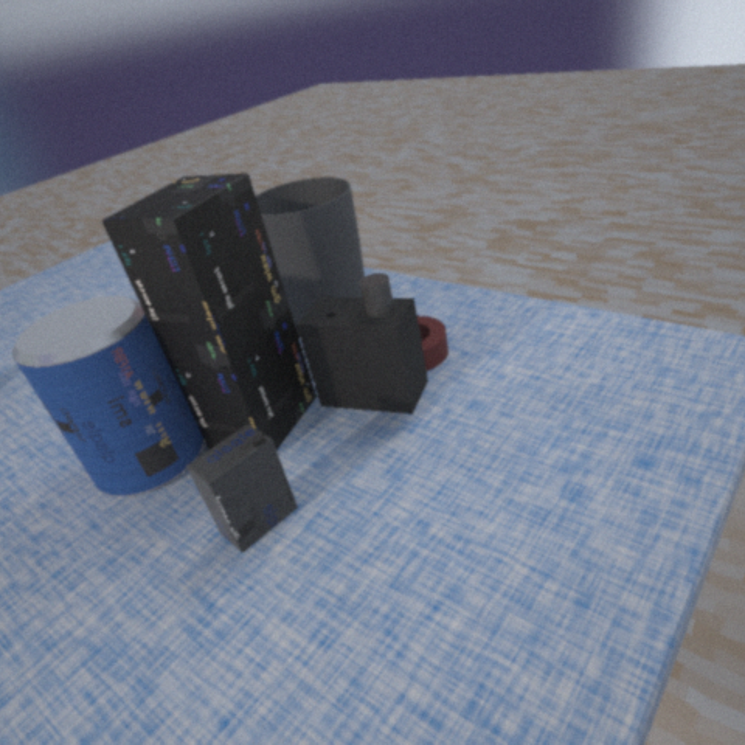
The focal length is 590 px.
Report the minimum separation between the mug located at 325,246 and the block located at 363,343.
6.0 centimeters
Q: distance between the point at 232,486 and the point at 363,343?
12.4 centimeters
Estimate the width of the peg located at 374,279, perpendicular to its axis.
1.9 centimeters
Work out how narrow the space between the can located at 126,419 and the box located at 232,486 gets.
6.4 centimeters
